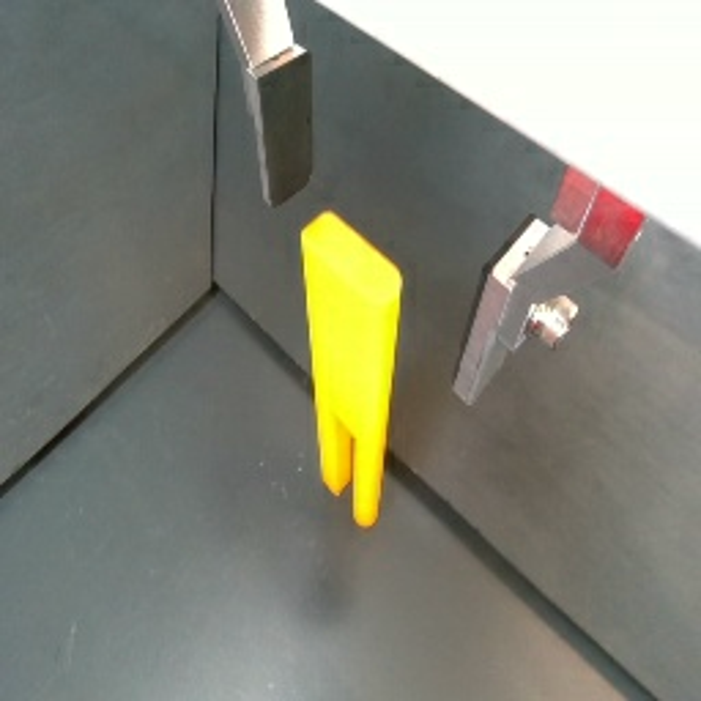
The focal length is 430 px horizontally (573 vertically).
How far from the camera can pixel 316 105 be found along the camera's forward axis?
0.296 meters

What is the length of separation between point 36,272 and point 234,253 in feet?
0.420

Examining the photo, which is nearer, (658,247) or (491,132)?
(658,247)

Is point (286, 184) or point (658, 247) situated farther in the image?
point (658, 247)

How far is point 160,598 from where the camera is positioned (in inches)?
9.47

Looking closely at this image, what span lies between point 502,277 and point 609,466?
0.525 ft

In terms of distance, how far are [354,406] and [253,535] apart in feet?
0.372

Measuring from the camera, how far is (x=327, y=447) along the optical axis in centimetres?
23.5

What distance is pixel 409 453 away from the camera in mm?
262

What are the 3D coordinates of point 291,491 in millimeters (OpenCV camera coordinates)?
(-32, 65, 270)

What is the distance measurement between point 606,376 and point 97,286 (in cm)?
31.6

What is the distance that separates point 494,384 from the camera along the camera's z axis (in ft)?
0.787

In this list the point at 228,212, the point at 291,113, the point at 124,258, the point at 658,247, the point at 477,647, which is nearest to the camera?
the point at 291,113

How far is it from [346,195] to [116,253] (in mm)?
165

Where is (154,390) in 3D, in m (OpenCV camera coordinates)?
(-0.134, 0.020, 0.305)

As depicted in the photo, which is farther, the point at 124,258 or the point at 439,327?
the point at 124,258

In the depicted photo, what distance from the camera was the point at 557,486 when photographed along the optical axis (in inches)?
8.89

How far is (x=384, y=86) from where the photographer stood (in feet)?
0.892

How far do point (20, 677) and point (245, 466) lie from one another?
0.456 feet

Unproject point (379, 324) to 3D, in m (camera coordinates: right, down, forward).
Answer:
(0.012, -0.007, 0.144)

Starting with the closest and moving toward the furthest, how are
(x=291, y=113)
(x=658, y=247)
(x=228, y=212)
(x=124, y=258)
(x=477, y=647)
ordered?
1. (x=291, y=113)
2. (x=658, y=247)
3. (x=477, y=647)
4. (x=124, y=258)
5. (x=228, y=212)

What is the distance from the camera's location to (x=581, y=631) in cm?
23.1

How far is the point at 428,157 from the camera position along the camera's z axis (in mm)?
259
